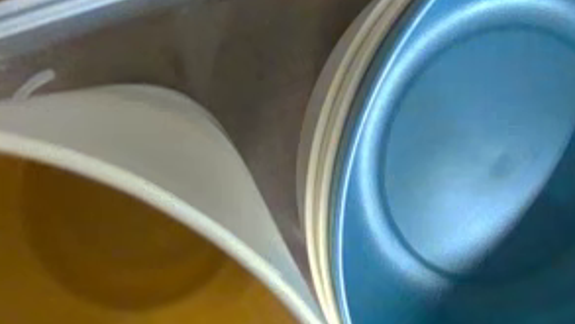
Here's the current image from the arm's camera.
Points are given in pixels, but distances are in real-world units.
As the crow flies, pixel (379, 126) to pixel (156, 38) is 8 centimetres.
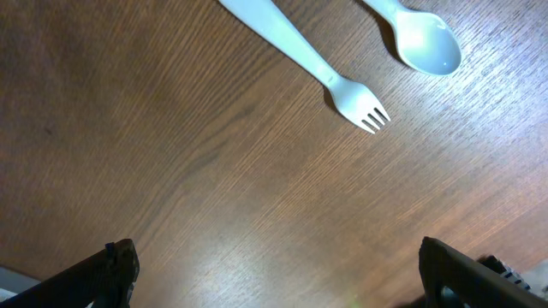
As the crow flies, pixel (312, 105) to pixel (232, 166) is 8 centimetres.
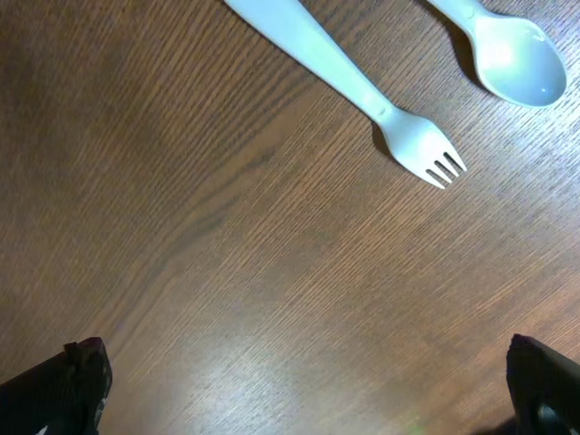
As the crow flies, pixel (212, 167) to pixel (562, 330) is 28 centimetres.
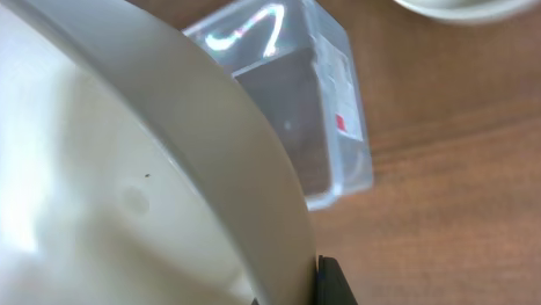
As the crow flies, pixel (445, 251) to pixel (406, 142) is 10 centimetres.
